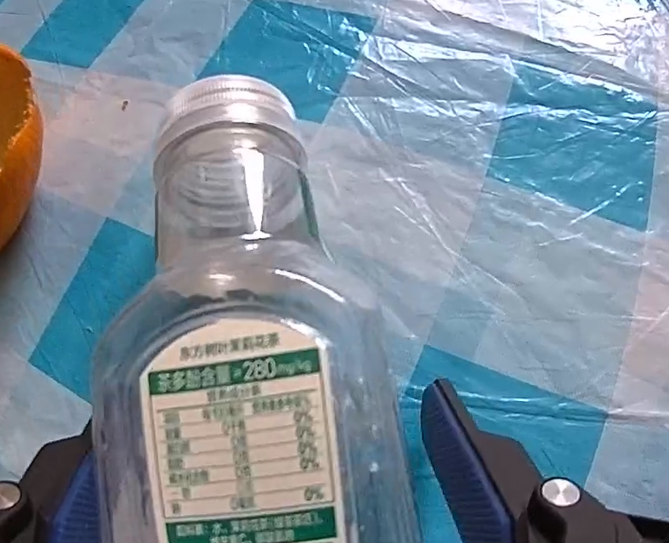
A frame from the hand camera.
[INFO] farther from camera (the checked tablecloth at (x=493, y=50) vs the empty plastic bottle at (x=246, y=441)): The checked tablecloth.
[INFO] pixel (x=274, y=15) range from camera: 7.4 inches.
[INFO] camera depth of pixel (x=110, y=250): 6.2 inches.
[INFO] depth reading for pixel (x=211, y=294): 3.3 inches.
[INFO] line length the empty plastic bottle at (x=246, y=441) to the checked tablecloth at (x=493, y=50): 6.3 inches.
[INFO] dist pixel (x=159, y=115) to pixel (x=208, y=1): 2.5 inches.
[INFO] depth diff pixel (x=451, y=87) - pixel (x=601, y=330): 1.4 inches.
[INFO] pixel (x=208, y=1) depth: 7.8 inches.
